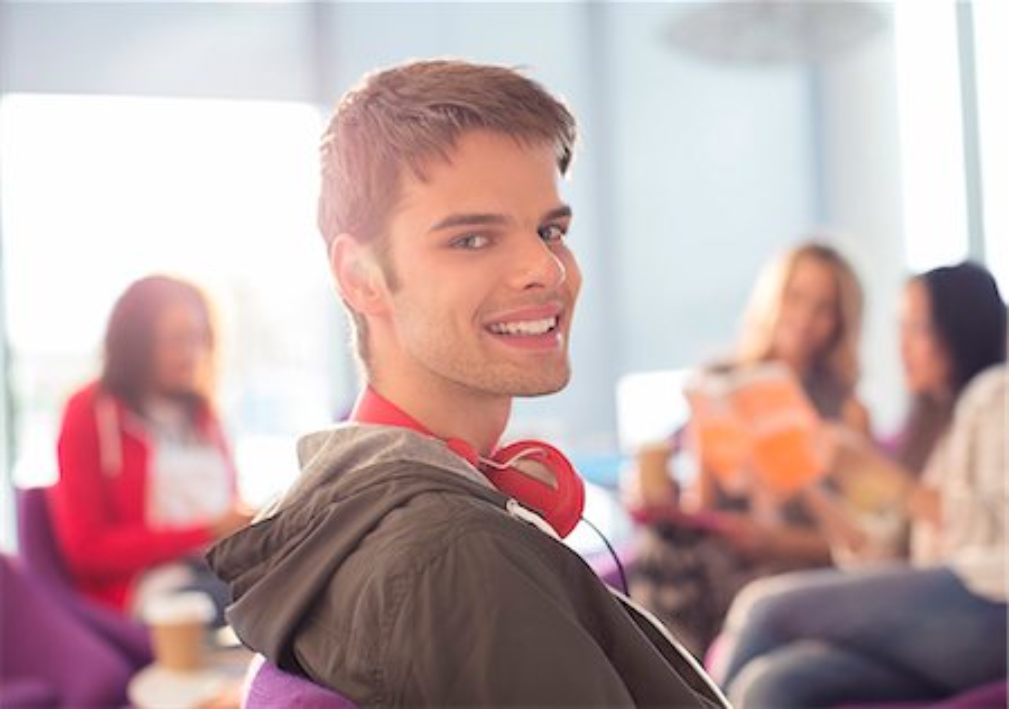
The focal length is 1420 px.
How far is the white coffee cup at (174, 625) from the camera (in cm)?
237.9
